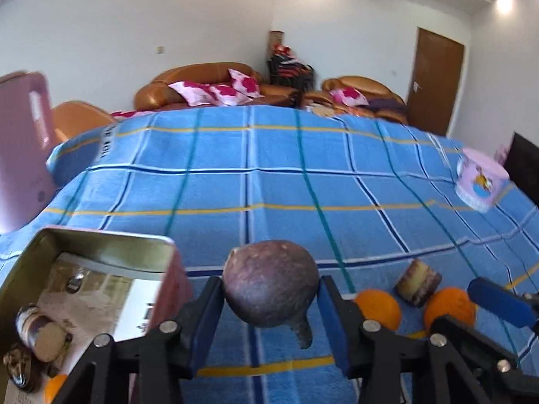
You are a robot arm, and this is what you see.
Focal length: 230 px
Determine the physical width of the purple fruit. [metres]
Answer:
0.042
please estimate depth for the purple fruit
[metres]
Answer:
0.100
